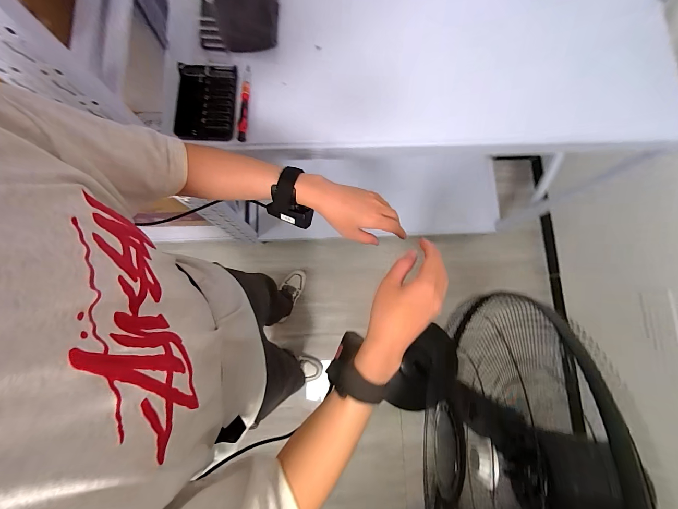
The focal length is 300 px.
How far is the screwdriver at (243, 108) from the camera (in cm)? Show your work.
Edges: (247, 65), (241, 142)
Actual size parallel to the image plane ≈ 15.3 cm
Size in the image = √((247 - 241)² + (142 - 65)²) = 77 px
Distance from the camera = focal length · actual size / size in the image = 300 · 15.3 / 77 = 59.6 cm
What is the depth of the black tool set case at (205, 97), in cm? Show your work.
Edges: (204, 64), (204, 141)
Actual size parallel to the image plane ≈ 15.0 cm
Size in the image = 141 - 64 = 77 px
Distance from the camera = focal length · actual size / size in the image = 300 · 15.0 / 77 = 58.4 cm
